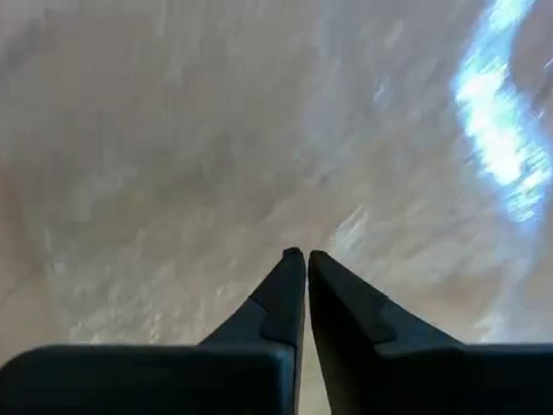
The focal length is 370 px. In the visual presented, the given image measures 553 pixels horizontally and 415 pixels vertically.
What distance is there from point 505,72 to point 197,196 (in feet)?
0.439

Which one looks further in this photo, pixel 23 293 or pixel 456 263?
pixel 456 263

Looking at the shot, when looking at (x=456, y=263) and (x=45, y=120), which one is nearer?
(x=45, y=120)

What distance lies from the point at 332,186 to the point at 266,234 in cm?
2.9

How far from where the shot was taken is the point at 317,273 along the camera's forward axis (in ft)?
0.294

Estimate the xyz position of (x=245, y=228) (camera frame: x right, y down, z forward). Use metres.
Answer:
(-0.010, 0.007, 0.126)

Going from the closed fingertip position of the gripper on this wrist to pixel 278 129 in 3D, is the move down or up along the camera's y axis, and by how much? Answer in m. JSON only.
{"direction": "up", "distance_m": 0.044}

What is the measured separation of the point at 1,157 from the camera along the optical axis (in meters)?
0.098

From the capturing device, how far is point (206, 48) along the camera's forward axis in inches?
4.33

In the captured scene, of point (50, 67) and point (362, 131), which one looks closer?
point (50, 67)

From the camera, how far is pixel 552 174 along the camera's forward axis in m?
0.173

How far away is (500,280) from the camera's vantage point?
0.576 feet

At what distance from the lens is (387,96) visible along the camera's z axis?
5.30 inches

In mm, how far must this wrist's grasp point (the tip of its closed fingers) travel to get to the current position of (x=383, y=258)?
50

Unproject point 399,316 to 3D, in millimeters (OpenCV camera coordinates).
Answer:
(22, 20, 67)

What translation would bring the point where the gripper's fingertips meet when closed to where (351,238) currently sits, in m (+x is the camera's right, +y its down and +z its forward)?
(0.017, -0.007, 0.033)

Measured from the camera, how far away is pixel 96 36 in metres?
0.099

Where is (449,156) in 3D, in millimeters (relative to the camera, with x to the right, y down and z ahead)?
(70, -21, 150)

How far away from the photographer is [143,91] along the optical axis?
0.106m

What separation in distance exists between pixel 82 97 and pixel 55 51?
0.49 inches

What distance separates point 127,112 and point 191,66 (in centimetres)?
2.3

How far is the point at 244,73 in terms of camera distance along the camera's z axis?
0.115 m

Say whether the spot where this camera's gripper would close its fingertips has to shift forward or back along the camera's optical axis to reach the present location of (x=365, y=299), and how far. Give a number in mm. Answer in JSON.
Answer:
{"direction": "back", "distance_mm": 35}

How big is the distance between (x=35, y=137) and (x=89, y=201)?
21 millimetres
